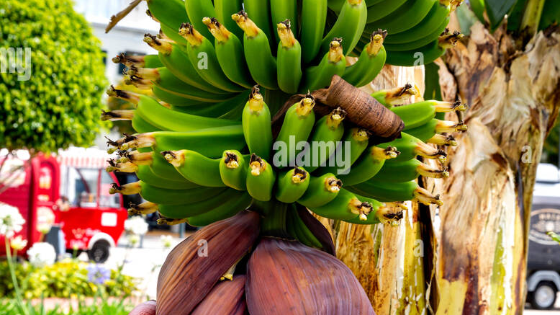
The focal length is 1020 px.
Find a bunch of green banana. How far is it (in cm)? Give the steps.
Location: (271, 154)
Edges: (111, 145), (444, 166)
Apparent size = √((444 − 111)² + (166 − 145)²) = 334 px
Actual size ≈ 38.8 cm
Depth = focal length × actual size / apparent size = 1020 × 38.8 / 334 = 118.5 cm
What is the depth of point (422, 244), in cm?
190.2
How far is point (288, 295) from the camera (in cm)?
104.9
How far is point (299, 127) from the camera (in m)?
1.142
